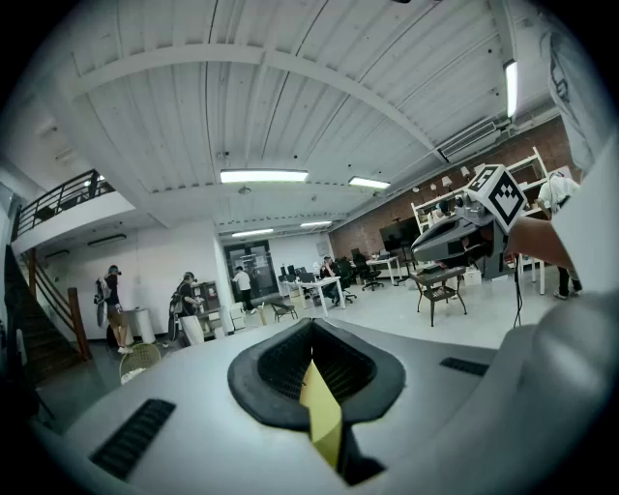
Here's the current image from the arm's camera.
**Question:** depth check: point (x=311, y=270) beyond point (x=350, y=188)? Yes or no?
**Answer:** Yes

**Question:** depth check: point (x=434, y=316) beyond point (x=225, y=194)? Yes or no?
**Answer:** No

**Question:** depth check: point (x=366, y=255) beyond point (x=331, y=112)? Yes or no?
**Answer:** Yes

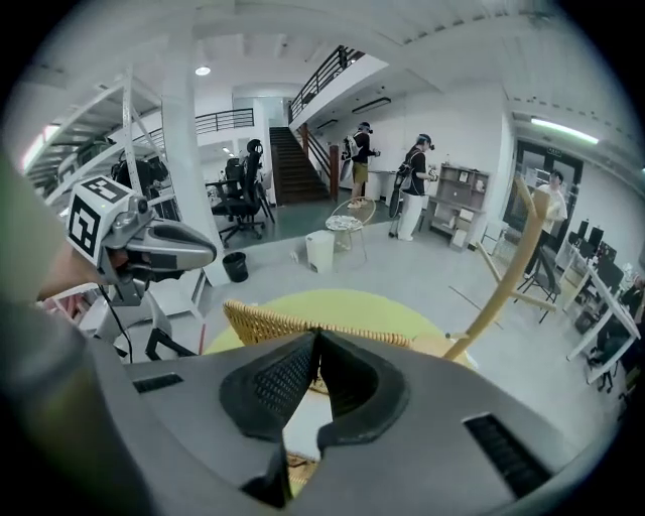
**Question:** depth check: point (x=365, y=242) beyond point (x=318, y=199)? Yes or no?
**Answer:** No

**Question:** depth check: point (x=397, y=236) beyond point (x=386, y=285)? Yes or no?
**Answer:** Yes

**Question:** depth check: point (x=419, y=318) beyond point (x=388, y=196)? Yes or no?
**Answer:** No

